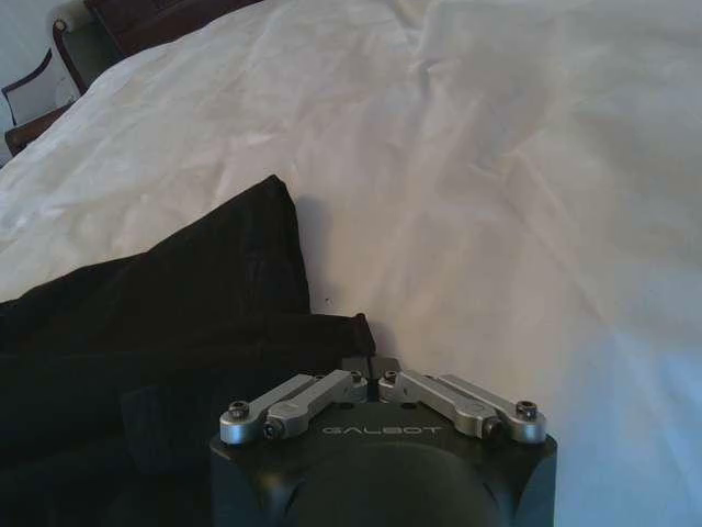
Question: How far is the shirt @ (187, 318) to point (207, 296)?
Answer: 2.0 cm

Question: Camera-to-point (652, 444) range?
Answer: 15.5 cm

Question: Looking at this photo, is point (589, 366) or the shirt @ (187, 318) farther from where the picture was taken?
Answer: the shirt @ (187, 318)

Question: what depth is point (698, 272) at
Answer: 17.7 cm

